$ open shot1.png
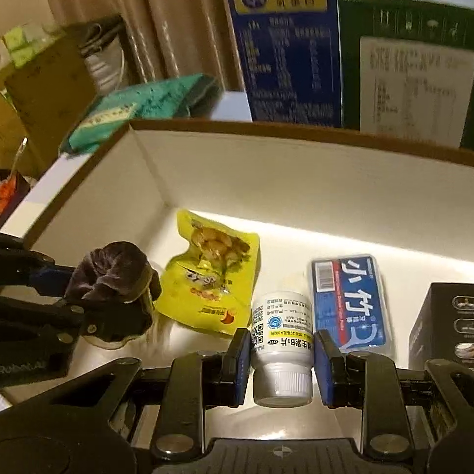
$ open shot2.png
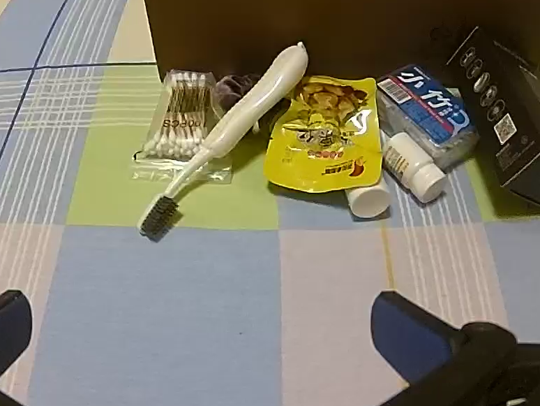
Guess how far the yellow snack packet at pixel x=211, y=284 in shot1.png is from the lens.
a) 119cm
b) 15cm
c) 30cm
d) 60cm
c

